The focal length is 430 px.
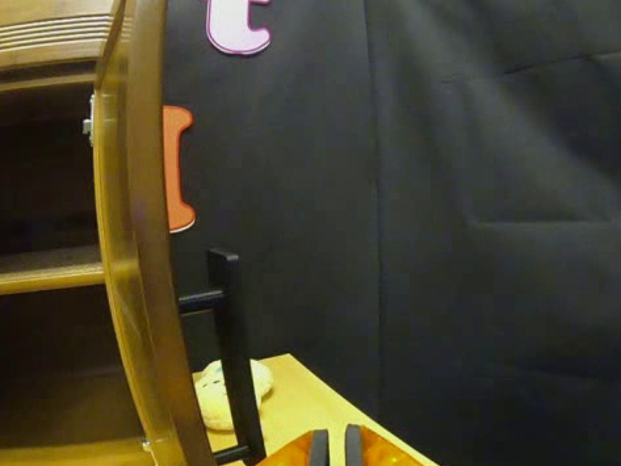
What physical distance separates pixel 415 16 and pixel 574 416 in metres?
1.231

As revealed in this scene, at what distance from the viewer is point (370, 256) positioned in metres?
1.193

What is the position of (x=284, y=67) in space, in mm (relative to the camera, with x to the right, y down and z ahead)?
(-75, -514, 1065)

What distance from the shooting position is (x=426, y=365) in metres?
1.057

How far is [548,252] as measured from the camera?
0.769m

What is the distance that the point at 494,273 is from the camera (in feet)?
2.902

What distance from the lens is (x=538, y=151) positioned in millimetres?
777

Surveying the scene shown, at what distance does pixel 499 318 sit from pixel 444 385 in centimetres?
28.4

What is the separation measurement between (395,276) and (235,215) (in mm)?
479

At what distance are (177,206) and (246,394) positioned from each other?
84.9 cm

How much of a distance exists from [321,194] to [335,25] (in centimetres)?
58.8

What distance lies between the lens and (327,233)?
114.6 centimetres

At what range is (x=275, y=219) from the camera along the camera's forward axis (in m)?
1.094

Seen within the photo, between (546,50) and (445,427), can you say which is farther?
(445,427)

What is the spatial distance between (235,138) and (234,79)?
18.1cm

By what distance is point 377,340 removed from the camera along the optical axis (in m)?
1.209

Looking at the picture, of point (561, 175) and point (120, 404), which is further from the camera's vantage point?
point (561, 175)

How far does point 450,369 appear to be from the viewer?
98.8 centimetres

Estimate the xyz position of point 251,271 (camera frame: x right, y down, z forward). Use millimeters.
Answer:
(-155, 112, 1084)

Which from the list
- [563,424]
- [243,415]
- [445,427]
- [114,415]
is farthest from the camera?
[445,427]

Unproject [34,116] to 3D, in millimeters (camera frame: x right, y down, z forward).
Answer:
(-404, -198, 496)

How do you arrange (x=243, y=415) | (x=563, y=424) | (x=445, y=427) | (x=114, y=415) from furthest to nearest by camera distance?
(x=445, y=427) → (x=563, y=424) → (x=114, y=415) → (x=243, y=415)

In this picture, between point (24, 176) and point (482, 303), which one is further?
point (482, 303)
